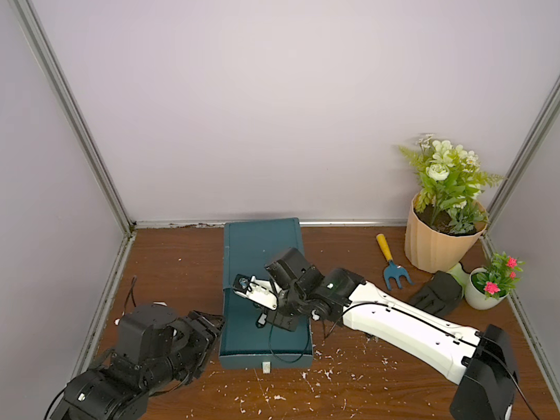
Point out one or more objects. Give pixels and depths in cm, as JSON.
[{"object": "yellow blue garden fork", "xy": [391, 271], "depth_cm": 110.6}, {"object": "large peach pot plant", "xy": [447, 213], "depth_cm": 103.1}, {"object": "small white pot pink flowers", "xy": [486, 287], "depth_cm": 93.0}]
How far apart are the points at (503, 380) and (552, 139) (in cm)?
76.9
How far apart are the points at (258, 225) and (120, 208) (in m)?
0.54
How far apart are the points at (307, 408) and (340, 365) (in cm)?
13.4
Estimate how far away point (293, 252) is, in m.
0.62
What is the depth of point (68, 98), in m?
0.91
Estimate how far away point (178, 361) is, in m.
0.55
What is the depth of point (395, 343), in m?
0.54
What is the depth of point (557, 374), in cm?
95.7
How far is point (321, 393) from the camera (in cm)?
88.4
